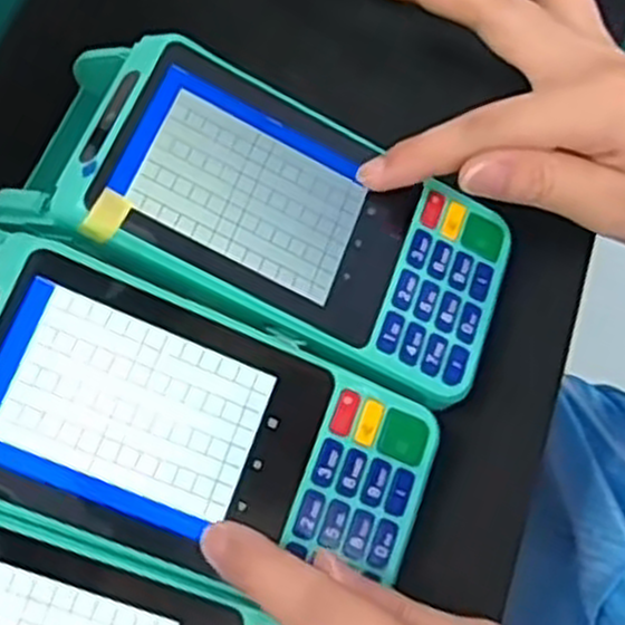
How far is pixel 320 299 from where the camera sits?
0.287 m

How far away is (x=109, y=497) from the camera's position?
0.257 meters

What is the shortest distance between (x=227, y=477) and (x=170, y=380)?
0.033 meters

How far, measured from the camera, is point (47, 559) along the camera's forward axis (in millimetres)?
250

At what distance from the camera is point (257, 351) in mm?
274

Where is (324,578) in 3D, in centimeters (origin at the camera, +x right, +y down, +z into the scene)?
(0.3, 6.9, 24.3)

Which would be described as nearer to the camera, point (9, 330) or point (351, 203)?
point (9, 330)

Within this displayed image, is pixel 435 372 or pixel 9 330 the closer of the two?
pixel 9 330

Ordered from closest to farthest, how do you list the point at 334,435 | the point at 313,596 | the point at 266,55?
the point at 313,596, the point at 334,435, the point at 266,55

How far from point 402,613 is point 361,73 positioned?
0.205 meters

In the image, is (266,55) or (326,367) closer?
(326,367)

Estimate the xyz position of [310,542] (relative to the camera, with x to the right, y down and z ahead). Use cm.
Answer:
(-0.1, 6.8, 27.3)

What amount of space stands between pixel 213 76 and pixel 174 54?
0.049 ft

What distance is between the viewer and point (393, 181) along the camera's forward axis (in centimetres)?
29.4

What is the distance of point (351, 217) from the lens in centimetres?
29.7

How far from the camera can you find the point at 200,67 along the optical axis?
287 millimetres

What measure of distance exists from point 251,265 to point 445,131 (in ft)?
0.254

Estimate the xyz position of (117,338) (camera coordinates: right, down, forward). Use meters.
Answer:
(-0.058, 0.008, 0.261)

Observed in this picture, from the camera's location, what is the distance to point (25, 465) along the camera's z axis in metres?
0.251

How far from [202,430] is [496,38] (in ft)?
0.529

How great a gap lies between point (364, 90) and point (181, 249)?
0.121 meters

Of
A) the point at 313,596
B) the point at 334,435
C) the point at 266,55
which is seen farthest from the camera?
the point at 266,55

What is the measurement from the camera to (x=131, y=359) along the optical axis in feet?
0.860
